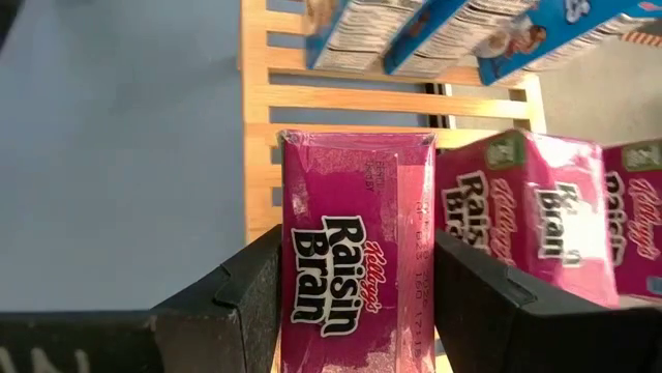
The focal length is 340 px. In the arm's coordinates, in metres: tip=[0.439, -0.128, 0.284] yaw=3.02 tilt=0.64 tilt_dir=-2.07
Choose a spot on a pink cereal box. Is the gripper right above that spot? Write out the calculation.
Pink cereal box: pixel (633, 160)
Going straight down, the gripper lands at: (361, 243)
Offset right in the image ≈ 0.138 m
Offset up in the image ≈ 0.041 m
Image right, in the arm's axes = (cos(yaw), sin(yaw)) = (cos(3.02), sin(3.02)) = (-0.993, 0.121)
Image up, in the arm's axes = (-sin(yaw), cos(yaw)) = (-0.121, -0.993)
Move = offset right · image right + offset up · image up = 0.138 · (-0.993, 0.121) + 0.041 · (-0.121, -0.993) = (-0.142, -0.024) m
New position = tip + move = (0.439, -0.128) + (-0.142, -0.024) = (0.297, -0.152) m
Distance to move = √((-0.142)² + (-0.024)²) = 0.144 m
Lined up (within 0.02 m)? 0.144 ≥ 0.02, so no
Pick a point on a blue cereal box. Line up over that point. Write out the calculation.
Blue cereal box: pixel (353, 26)
Going straight down, the gripper lands at: (361, 243)
Offset right in the image ≈ 0.014 m (as if seen from straight overhead; perspective puts the point's pixel left of the landing spot)
Offset up in the image ≈ 0.117 m
Image right, in the arm's axes = (cos(yaw), sin(yaw)) = (cos(3.02), sin(3.02)) = (-0.993, 0.121)
Image up, in the arm's axes = (-sin(yaw), cos(yaw)) = (-0.121, -0.993)
Move = offset right · image right + offset up · image up = 0.014 · (-0.993, 0.121) + 0.117 · (-0.121, -0.993) = (-0.028, -0.114) m
New position = tip + move = (0.439, -0.128) + (-0.028, -0.114) = (0.411, -0.242) m
Distance to move = √((-0.028)² + (-0.114)²) = 0.117 m
Lined up before the move (within 0.02 m)? 0.117 ≥ 0.02, so no
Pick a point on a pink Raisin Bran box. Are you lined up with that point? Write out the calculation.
Pink Raisin Bran box: pixel (357, 175)
Going straight down, the gripper lands at: (361, 243)
Offset right in the image ≈ -0.011 m
Offset up in the image ≈ 0.015 m
Image right, in the arm's axes = (cos(yaw), sin(yaw)) = (cos(3.02), sin(3.02)) = (-0.993, 0.121)
Image up, in the arm's axes = (-sin(yaw), cos(yaw)) = (-0.121, -0.993)
Move = offset right · image right + offset up · image up = -0.011 · (-0.993, 0.121) + 0.015 · (-0.121, -0.993) = (0.009, -0.016) m
New position = tip + move = (0.439, -0.128) + (0.009, -0.016) = (0.448, -0.144) m
Distance to move = √(0.009² + (-0.016)²) = 0.018 m
Lined up (within 0.02 m)? 0.018 < 0.02, so yes
